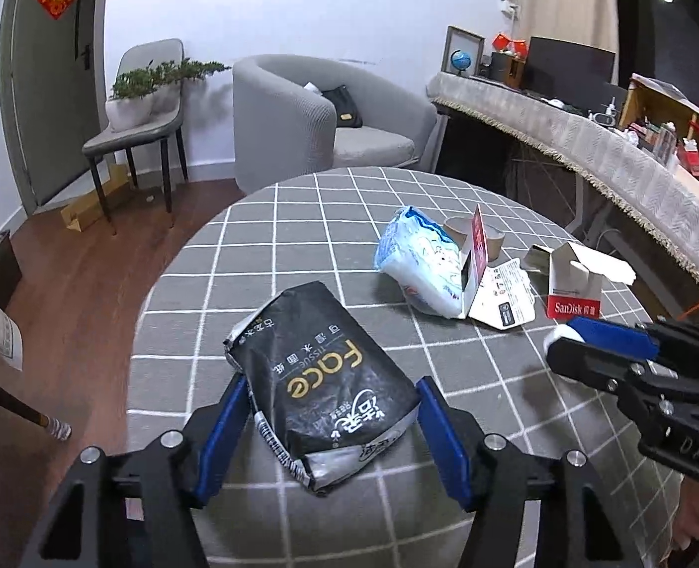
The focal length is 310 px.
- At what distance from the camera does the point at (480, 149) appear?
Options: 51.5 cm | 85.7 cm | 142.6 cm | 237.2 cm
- 142.6 cm
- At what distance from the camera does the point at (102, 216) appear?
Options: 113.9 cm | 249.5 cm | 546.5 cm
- 113.9 cm
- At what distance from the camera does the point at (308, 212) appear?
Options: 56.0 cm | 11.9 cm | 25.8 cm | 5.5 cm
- 25.8 cm
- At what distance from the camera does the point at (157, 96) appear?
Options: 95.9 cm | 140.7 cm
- 95.9 cm
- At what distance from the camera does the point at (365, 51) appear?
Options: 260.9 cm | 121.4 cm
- 121.4 cm
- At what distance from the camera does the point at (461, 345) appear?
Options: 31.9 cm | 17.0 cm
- 17.0 cm
